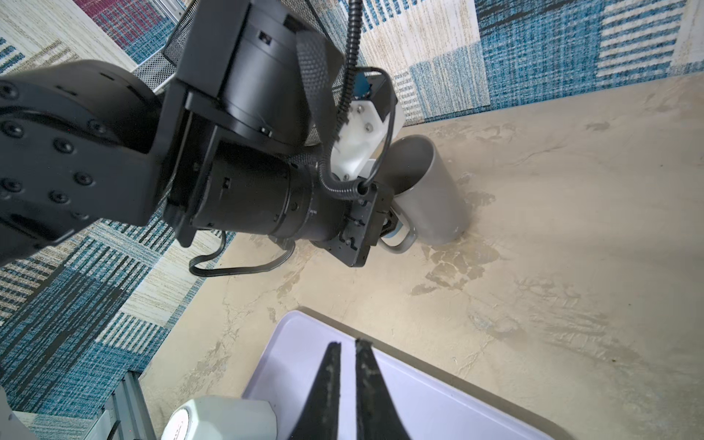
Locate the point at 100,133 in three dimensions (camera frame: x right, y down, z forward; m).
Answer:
(-0.105, -0.033, 0.105)

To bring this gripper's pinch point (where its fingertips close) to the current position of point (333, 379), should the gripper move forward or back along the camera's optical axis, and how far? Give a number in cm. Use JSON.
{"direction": "back", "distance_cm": 2.1}

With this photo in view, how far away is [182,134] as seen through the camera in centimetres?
12.8

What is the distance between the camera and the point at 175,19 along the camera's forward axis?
62.4 centimetres

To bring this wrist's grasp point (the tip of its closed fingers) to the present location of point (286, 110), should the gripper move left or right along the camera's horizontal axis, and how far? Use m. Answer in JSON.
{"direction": "left", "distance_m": 0.031}

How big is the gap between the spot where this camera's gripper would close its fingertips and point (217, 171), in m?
0.107

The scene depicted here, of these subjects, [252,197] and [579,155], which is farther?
[579,155]

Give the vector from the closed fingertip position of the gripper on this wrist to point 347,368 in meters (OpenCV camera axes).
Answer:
(0.000, 0.132, 0.224)

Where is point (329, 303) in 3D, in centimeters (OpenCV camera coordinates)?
(-3.0, 13.0, 39.7)

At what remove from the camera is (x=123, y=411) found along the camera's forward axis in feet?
1.727

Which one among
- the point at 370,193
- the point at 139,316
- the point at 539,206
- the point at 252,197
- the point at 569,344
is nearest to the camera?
the point at 252,197

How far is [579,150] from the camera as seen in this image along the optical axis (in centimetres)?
31.7

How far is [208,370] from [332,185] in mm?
480

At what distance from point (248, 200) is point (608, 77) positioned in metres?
0.519

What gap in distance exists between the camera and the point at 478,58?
1.378ft

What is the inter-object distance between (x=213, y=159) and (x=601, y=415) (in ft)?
1.071

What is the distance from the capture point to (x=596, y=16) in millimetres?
322

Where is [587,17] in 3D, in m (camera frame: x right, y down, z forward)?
(0.317, -0.246, 0.326)

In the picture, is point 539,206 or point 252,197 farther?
point 539,206

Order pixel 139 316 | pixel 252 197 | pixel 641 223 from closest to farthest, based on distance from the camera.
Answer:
pixel 252 197 < pixel 641 223 < pixel 139 316

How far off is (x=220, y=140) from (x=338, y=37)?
48.1 centimetres

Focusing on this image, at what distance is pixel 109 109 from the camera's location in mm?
109

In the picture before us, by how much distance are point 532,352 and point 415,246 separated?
17.4 cm

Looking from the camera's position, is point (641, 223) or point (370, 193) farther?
point (641, 223)

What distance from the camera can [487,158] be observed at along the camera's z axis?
1.273 ft

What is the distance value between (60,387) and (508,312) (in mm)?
872

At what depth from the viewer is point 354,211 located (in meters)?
0.200
